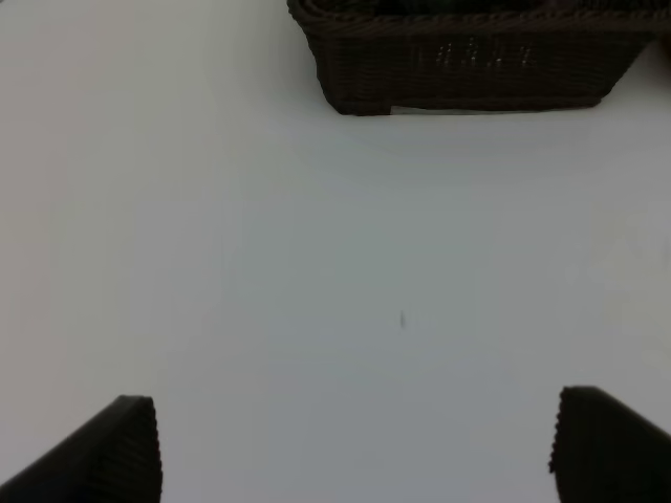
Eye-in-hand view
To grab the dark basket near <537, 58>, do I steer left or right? Right
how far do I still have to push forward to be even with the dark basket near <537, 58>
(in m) 0.406 m
